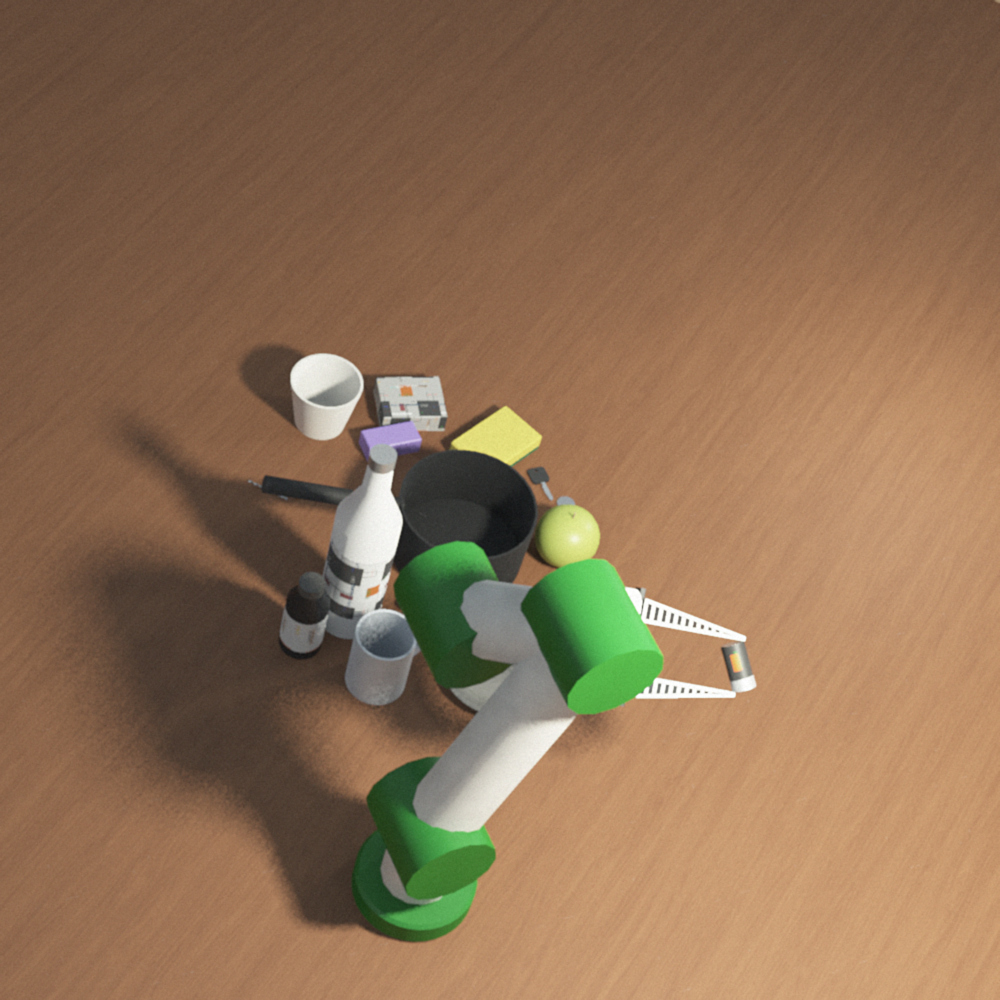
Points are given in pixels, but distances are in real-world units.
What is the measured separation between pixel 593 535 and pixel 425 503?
220 mm

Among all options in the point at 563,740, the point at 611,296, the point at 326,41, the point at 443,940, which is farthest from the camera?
the point at 326,41

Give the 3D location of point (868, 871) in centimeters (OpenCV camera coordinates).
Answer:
(42.8, 43.1, 263.5)

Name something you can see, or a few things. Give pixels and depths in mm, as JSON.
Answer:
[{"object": "sponge", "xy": [500, 437], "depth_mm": 2915}, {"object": "mug", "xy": [380, 657], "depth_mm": 2584}]

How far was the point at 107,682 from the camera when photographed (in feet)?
8.544

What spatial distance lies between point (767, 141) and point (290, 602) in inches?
48.05

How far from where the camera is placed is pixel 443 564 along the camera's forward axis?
7.626 ft

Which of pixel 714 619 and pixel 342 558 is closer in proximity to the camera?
pixel 342 558

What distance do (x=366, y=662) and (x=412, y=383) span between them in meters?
0.483

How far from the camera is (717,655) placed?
2.791 metres

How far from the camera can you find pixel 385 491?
2.530 m

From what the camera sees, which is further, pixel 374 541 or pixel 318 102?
pixel 318 102

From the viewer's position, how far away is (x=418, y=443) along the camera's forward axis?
2.892 m

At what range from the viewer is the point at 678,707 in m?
2.731

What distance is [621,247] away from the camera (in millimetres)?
3212

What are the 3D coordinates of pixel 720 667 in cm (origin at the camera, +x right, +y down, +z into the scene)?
(27.0, 20.5, 278.1)

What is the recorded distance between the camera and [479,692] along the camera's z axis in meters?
2.686

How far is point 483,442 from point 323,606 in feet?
1.296
